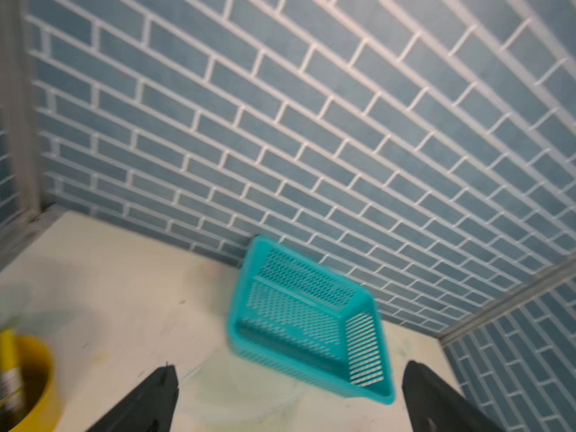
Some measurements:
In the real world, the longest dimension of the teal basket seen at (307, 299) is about 14 inches.
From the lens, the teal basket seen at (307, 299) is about 26 inches away.
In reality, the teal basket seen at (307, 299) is 10 inches wide.
